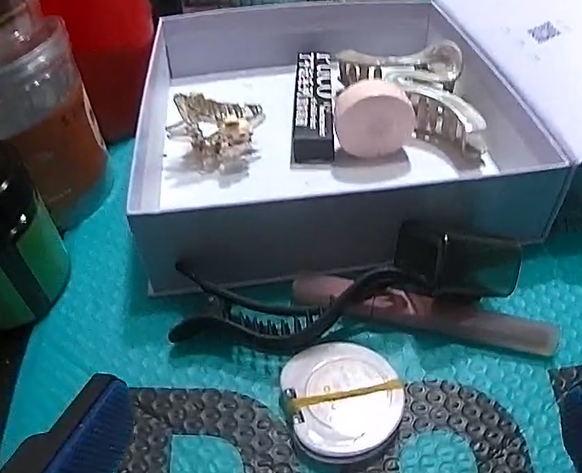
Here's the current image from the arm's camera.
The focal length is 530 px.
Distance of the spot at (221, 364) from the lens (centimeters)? Estimated at 24cm.
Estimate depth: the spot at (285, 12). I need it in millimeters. Depth: 383mm.
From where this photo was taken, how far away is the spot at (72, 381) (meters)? Its depth is about 0.23m.
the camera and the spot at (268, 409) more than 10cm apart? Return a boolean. true
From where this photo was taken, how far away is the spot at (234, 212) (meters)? 0.23m or so.
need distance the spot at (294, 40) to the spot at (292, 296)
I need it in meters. About 0.24m apart.
